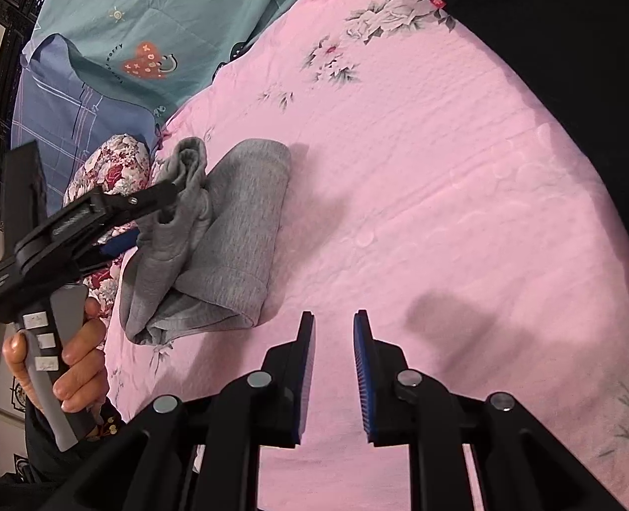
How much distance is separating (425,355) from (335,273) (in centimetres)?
9.3

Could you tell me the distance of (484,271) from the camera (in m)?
0.144

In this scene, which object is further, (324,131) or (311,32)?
(311,32)

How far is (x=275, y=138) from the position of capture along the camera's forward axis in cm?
38.3

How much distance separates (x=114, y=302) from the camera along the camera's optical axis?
63.9 centimetres

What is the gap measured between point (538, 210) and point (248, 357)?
0.754ft

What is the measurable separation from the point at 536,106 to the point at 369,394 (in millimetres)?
221

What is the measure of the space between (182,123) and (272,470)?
2.619 ft

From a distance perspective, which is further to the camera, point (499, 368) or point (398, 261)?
point (398, 261)

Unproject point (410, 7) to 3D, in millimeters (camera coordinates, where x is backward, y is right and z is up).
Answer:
(-304, 127, 341)

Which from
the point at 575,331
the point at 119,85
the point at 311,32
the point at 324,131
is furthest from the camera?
the point at 119,85

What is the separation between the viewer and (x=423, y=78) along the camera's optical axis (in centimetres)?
24.8

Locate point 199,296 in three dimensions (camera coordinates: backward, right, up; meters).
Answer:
(-0.241, -0.096, -0.034)

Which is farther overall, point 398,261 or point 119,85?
point 119,85

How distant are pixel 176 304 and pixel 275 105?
322 mm

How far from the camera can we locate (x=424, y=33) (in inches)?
10.68

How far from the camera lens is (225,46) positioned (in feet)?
1.969

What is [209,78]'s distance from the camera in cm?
69.0

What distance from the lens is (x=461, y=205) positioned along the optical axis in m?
0.173

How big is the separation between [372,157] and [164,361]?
32.9 cm

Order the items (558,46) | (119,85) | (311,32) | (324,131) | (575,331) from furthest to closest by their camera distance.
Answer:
1. (119,85)
2. (311,32)
3. (324,131)
4. (558,46)
5. (575,331)

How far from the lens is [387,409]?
0.070 m

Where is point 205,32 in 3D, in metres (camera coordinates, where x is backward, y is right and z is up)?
(-0.561, -0.277, 0.533)
